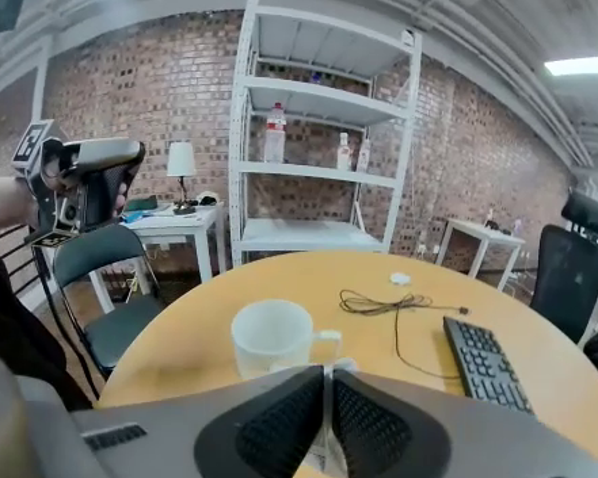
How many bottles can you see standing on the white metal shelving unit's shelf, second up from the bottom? There are three bottles on that shelf.
Next, the distance between the spot at pixel (311, 262) and the cup at (270, 333). (Unit: meters) No need to be exact. Just the number. 0.38
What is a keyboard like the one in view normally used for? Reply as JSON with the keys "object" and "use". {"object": "keyboard", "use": "typing text and commands into a computer"}
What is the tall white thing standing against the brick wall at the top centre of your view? It is a white metal shelving unit.
The spot at pixel (205, 104) is further than the spot at pixel (311, 262) by how much, in meters? No need to be exact. Just the number. 0.82
Which of the spot at pixel (491, 271) and the cup at (270, 333) is the camera farther from? spot at pixel (491, 271)
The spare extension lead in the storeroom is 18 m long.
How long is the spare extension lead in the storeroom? 18 m long.
